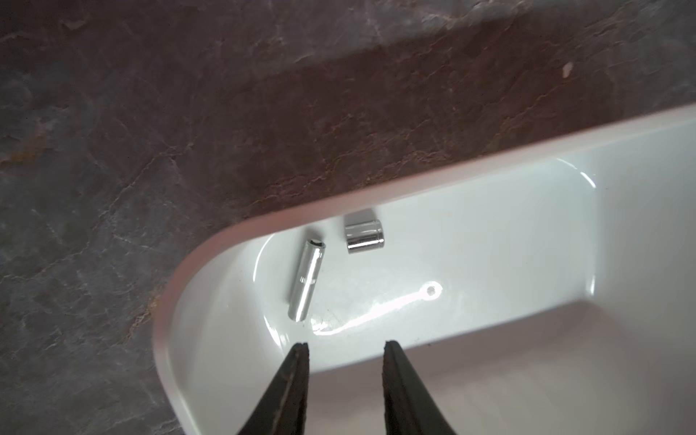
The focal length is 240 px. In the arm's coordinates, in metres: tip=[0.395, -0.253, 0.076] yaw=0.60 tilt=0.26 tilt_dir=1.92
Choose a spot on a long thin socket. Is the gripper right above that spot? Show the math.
Long thin socket: at (305, 280)
Spot straight below the gripper: (339, 280)
Offset right in the picture ≈ -0.021 m
Offset up in the picture ≈ 0.003 m
Picture right, in the arm's axes = (cos(yaw), sin(yaw)) = (cos(0.60), sin(0.60)) = (0.825, 0.565)
Picture up, in the arm's axes = (-sin(yaw), cos(yaw)) = (-0.565, 0.825)
Move = offset right × picture right + offset up × picture up = -0.021 × (0.825, 0.565) + 0.003 × (-0.565, 0.825) = (-0.019, -0.009) m
New position = tip + move = (0.395, -0.253) + (-0.019, -0.009) = (0.376, -0.262) m
Distance to move = √((-0.019)² + (-0.009)²) = 0.021 m
Lined up (within 0.02 m)? 0.021 ≥ 0.02, so no
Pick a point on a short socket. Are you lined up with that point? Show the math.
Short socket: at (364, 236)
Spot straight below the gripper: (339, 280)
Offset right in the picture ≈ 0.015 m
Offset up in the picture ≈ 0.027 m
Picture right, in the arm's axes = (cos(yaw), sin(yaw)) = (cos(0.60), sin(0.60)) = (0.825, 0.565)
Picture up, in the arm's axes = (-sin(yaw), cos(yaw)) = (-0.565, 0.825)
Move = offset right × picture right + offset up × picture up = 0.015 × (0.825, 0.565) + 0.027 × (-0.565, 0.825) = (-0.003, 0.031) m
New position = tip + move = (0.395, -0.253) + (-0.003, 0.031) = (0.392, -0.222) m
Distance to move = √((-0.003)² + 0.031²) = 0.031 m
Lined up (within 0.02 m)? 0.031 ≥ 0.02, so no
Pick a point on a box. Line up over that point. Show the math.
Box: at (210, 249)
Spot straight below the gripper: (339, 280)
Offset right in the picture ≈ -0.044 m
Offset up in the picture ≈ 0.044 m
Picture right, in the arm's axes = (cos(yaw), sin(yaw)) = (cos(0.60), sin(0.60)) = (0.825, 0.565)
Picture up, in the arm's axes = (-sin(yaw), cos(yaw)) = (-0.565, 0.825)
Move = offset right × picture right + offset up × picture up = -0.044 × (0.825, 0.565) + 0.044 × (-0.565, 0.825) = (-0.061, 0.011) m
New position = tip + move = (0.395, -0.253) + (-0.061, 0.011) = (0.334, -0.242) m
Distance to move = √((-0.061)² + 0.011²) = 0.062 m
Lined up before moving (within 0.02 m)? 0.062 ≥ 0.02, so no
